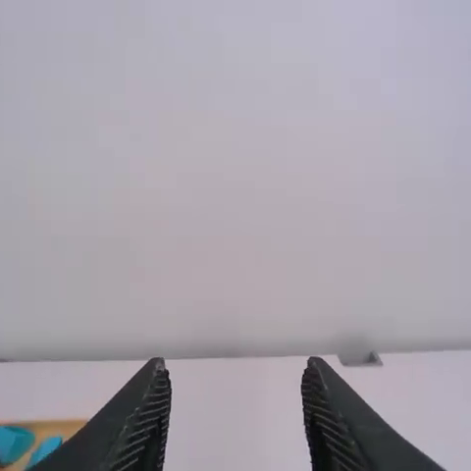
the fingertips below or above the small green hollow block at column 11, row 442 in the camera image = above
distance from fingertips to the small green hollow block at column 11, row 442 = 44.9 cm
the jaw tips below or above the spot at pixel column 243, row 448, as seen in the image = above
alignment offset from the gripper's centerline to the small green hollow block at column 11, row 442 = left: 24.5 cm / down: 31.4 cm
